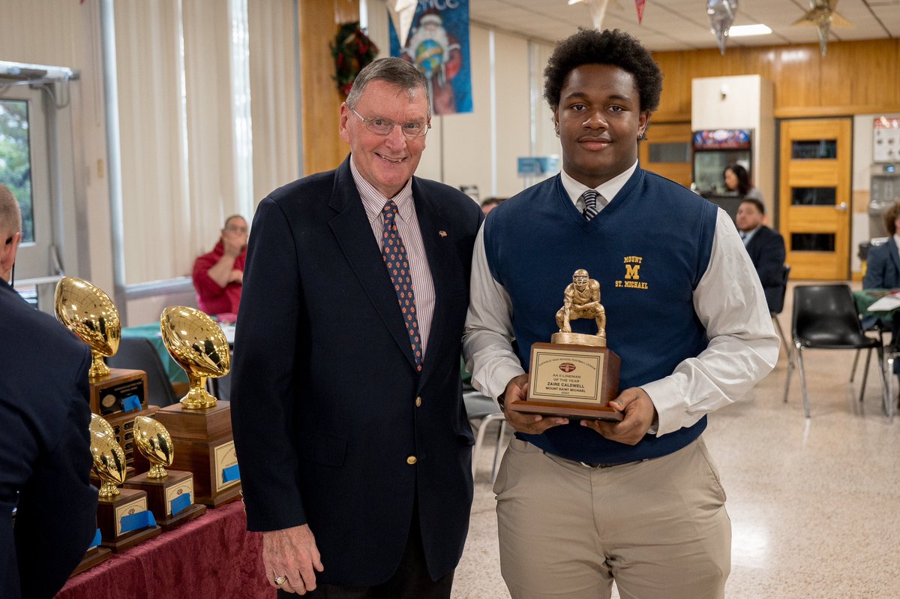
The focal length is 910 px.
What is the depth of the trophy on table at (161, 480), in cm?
225.0
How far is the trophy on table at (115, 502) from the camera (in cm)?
210.9
